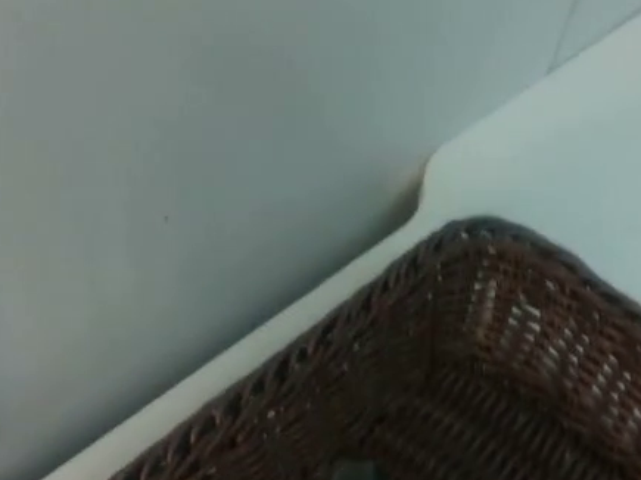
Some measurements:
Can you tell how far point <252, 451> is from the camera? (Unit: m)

0.346m, roughly.

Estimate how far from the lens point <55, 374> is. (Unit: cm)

It's roughly 39.5cm from the lens.

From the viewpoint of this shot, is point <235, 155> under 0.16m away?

nope

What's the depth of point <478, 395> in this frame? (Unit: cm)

40.6cm.

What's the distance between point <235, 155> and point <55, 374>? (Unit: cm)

Close to 12.3cm.

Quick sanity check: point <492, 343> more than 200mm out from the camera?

yep

